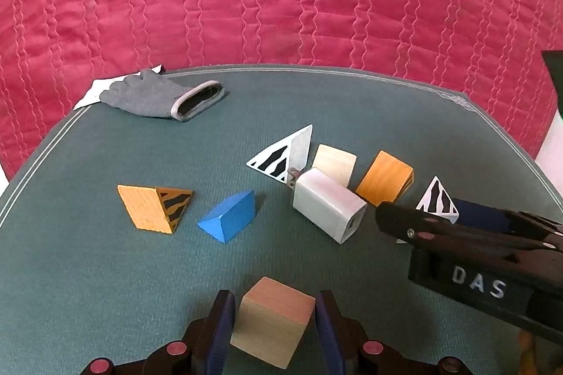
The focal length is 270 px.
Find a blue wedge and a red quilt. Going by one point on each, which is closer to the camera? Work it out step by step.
Blue wedge: at (230, 215), depth ≈ 15.5 cm
Red quilt: at (275, 8), depth ≈ 34.7 cm
Comparison: 15.5 < 34.7
Answer: blue wedge
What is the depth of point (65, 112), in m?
0.40
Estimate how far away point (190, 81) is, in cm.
35.8
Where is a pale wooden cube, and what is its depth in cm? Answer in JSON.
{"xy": [273, 328], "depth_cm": 10.9}
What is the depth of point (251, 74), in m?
0.37
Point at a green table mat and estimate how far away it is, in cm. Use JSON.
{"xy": [80, 312], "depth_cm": 12.6}
